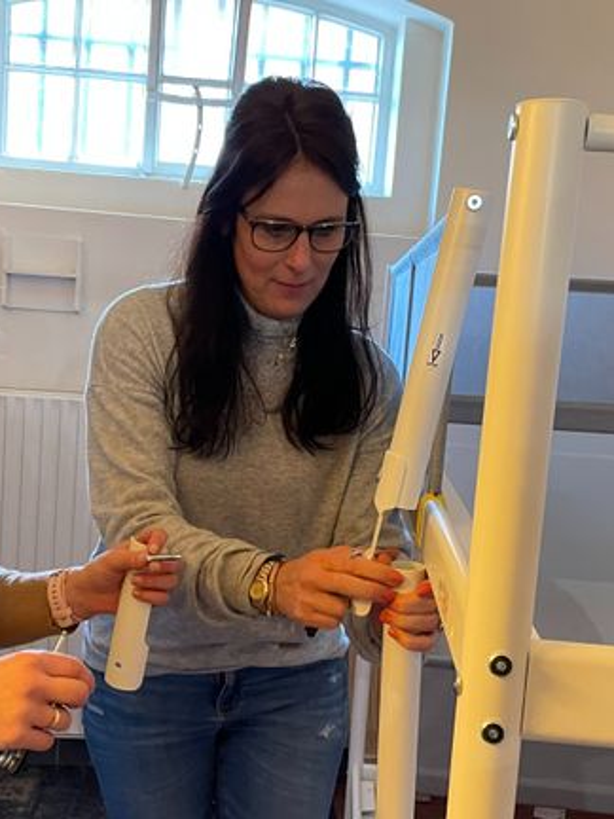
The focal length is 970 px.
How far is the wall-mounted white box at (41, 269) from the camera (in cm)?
231.2
